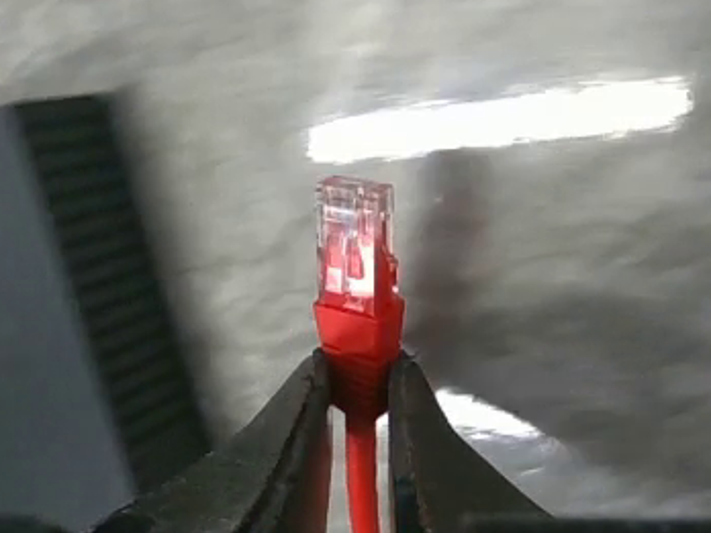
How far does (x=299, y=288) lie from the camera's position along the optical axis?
0.550 ft

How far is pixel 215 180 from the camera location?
0.567 feet

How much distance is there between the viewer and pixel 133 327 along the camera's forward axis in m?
0.18

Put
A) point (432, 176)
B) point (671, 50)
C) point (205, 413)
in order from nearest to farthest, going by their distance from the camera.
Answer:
1. point (671, 50)
2. point (432, 176)
3. point (205, 413)

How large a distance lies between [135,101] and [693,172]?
0.389 feet

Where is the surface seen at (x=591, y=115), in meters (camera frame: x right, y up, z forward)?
(0.037, 0.024, 0.125)

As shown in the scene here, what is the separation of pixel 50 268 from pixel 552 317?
10.3 centimetres

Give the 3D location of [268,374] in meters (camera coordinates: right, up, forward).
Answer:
(-0.019, -0.024, 0.179)

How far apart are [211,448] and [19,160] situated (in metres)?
0.08

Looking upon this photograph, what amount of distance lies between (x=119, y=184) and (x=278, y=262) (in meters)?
0.04

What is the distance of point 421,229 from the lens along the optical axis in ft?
0.48

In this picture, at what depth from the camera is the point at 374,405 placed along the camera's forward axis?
0.465 ft

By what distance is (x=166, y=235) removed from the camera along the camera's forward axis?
185mm

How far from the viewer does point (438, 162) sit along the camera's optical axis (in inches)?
5.61

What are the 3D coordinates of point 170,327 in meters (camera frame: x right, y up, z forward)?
(-0.043, -0.014, 0.188)

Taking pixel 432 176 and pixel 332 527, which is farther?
pixel 332 527

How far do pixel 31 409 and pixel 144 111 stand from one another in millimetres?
73

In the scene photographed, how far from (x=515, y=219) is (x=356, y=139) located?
0.113 ft

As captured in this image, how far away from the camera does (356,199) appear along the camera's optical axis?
0.420ft

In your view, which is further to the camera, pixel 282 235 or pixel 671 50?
pixel 282 235

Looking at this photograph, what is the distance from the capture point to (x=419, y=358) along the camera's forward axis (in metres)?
0.15

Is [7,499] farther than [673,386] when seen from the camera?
Yes

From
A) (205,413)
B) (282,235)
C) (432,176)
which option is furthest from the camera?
(205,413)
